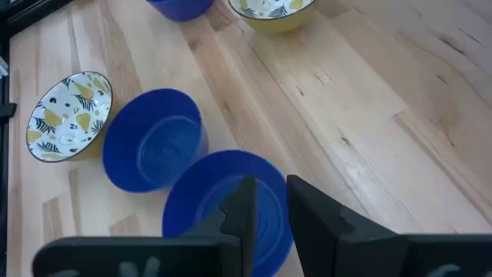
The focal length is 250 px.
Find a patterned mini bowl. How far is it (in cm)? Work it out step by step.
Pixel: (274, 22)
Edges: (241, 16), (311, 16)
Span in pixels = 311 - 241 = 70 px
True span ≈ 7.9 cm
Distance = focal length * true span / span in pixels = 250 * 7.9 / 70 = 28.2 cm
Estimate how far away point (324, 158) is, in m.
0.253
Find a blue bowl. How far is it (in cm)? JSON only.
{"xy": [156, 141], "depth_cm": 31.0}
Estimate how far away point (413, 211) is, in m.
0.215
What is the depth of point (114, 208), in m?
0.292
